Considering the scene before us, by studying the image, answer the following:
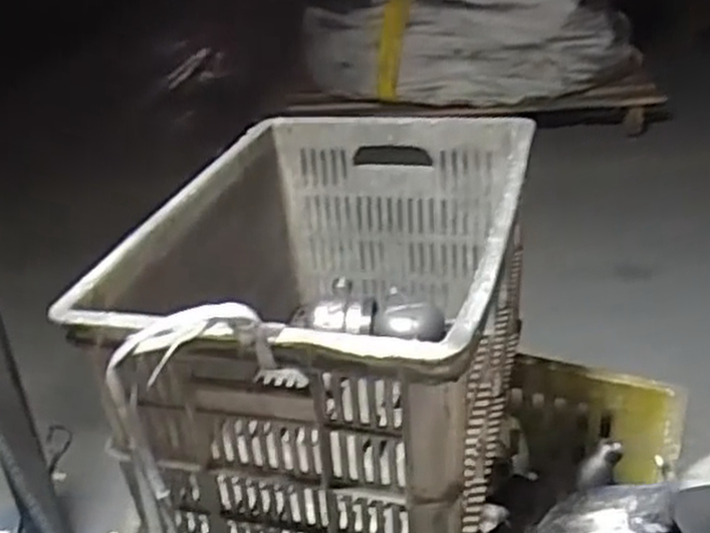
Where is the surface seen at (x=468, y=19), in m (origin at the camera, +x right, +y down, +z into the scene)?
(0.330, -0.721, 2.462)

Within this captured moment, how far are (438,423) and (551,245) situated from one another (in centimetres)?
132.9

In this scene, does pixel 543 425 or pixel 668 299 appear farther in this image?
pixel 668 299

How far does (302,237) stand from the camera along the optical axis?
1041 mm

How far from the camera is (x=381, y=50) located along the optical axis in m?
2.579

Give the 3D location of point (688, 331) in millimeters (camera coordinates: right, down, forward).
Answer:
(724, 146, 1779)

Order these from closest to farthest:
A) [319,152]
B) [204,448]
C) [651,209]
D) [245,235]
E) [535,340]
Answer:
[204,448] → [245,235] → [319,152] → [535,340] → [651,209]

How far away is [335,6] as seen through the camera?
8.994ft

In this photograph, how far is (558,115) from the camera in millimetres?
2569

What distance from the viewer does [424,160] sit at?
3.230 ft

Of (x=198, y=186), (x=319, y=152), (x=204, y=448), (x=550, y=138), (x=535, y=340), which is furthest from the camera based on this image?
(x=550, y=138)

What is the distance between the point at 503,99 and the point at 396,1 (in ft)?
1.506

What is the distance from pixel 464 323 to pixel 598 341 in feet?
4.216

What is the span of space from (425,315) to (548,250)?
0.981m

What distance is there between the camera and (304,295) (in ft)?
3.531

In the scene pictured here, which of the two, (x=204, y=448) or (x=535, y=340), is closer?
(x=204, y=448)

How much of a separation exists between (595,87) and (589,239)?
0.946 m

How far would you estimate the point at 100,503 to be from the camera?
1.258 meters

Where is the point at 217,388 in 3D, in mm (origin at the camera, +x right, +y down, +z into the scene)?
(-106, 94, 603)

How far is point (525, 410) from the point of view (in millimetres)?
1091

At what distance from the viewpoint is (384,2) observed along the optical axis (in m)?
2.563

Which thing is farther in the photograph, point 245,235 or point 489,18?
point 489,18

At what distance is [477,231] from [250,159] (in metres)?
0.279
